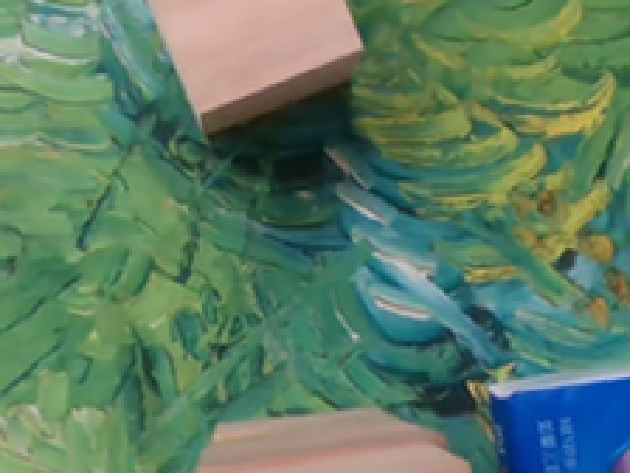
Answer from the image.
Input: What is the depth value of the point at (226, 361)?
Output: Roughly 475 millimeters.
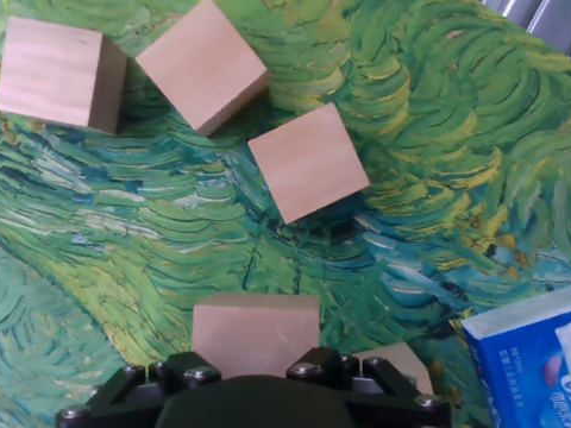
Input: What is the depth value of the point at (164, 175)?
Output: Roughly 393 millimeters.
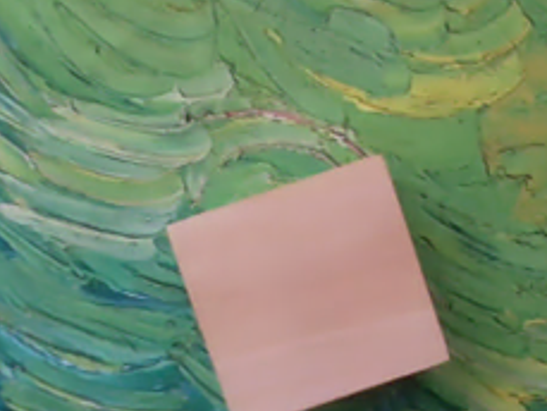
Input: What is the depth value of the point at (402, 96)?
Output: Roughly 339 millimeters.
